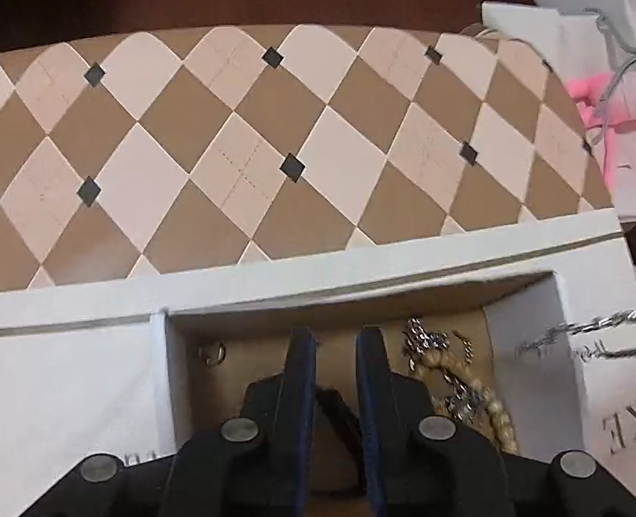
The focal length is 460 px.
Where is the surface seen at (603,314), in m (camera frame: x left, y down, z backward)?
(-0.200, 0.043, -0.278)

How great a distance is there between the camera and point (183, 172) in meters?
0.25

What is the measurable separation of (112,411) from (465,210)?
0.778 feet

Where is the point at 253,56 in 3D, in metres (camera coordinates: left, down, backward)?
(0.044, -0.134, -0.283)

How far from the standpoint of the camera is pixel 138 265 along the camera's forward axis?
0.23 metres

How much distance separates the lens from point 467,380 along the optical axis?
23.7cm

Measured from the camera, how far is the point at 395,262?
0.26 m

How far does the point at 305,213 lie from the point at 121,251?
105 millimetres

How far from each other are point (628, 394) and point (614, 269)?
9.4 centimetres

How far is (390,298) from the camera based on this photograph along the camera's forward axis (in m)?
0.19

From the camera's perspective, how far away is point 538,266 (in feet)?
0.91

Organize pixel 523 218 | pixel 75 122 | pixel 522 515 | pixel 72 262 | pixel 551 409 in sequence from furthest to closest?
pixel 523 218, pixel 75 122, pixel 72 262, pixel 551 409, pixel 522 515

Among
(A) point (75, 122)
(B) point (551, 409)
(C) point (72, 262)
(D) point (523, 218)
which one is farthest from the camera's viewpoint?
(D) point (523, 218)

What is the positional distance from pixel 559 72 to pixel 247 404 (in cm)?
82.1

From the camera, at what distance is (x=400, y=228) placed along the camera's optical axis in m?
0.27

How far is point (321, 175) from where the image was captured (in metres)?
0.27

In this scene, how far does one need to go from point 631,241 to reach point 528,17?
49.7 centimetres

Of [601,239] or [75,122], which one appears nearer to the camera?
[75,122]

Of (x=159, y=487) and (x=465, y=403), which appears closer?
(x=159, y=487)

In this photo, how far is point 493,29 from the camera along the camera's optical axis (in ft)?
2.29

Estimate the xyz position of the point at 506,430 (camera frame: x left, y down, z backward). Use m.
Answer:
(-0.104, 0.098, -0.229)

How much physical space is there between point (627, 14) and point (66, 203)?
0.94 meters

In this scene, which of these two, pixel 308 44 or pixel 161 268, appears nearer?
pixel 161 268
